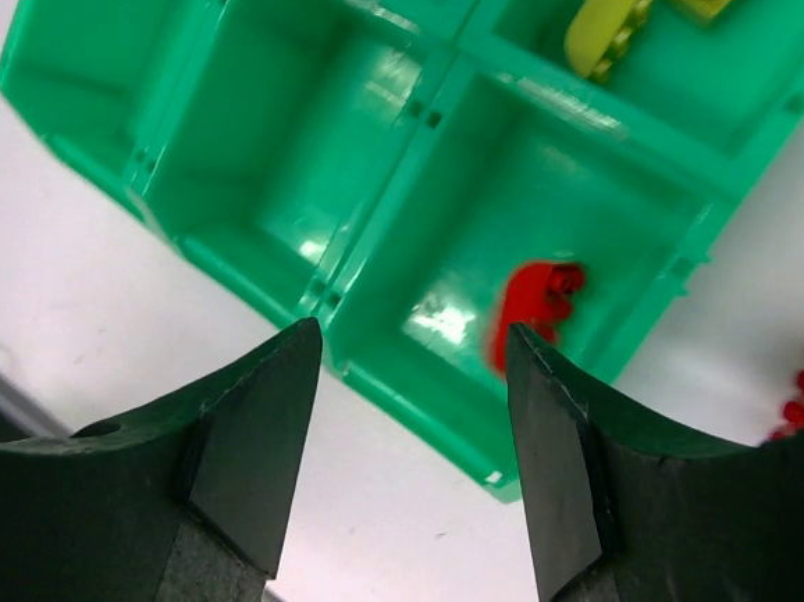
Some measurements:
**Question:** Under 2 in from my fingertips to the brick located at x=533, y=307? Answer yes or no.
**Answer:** no

